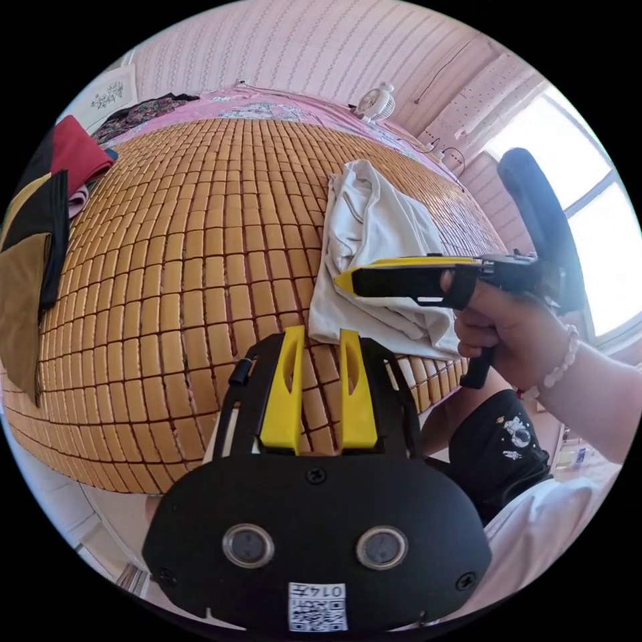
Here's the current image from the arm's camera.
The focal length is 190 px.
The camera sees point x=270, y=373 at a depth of 8.5 centimetres.
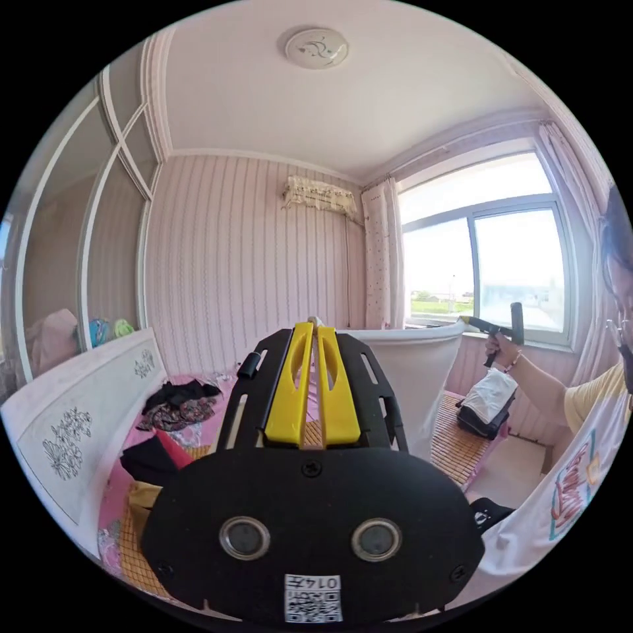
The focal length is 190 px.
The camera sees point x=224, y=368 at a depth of 178.8 centimetres.
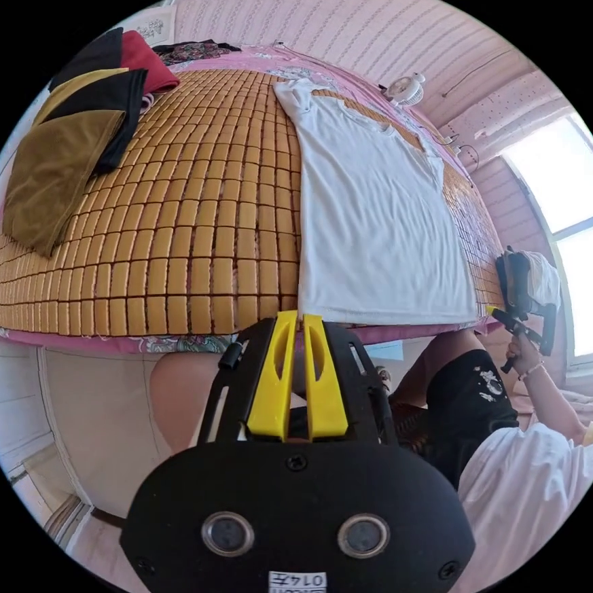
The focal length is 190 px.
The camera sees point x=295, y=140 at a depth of 29.2 centimetres.
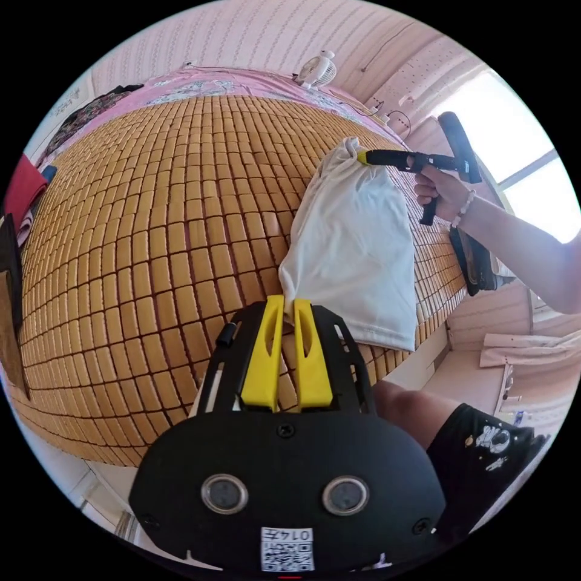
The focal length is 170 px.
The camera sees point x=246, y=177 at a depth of 21.5 centimetres.
